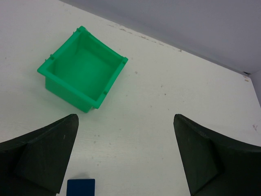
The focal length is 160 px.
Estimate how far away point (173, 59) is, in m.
0.567
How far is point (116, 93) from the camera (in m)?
0.408
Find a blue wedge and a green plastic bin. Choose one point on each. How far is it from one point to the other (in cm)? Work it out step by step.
Blue wedge: pixel (80, 186), depth: about 27.8 cm
Green plastic bin: pixel (83, 69), depth: about 39.1 cm
Difference in the image plane: about 22.9 cm
Depth difference = 39.1 - 27.8 = 11.3 cm
Total distance = sqrt(difference in the image plane^2 + depth difference^2) = sqrt(22.9^2 + 11.3^2) = 25.5 cm
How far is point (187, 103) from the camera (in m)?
0.513
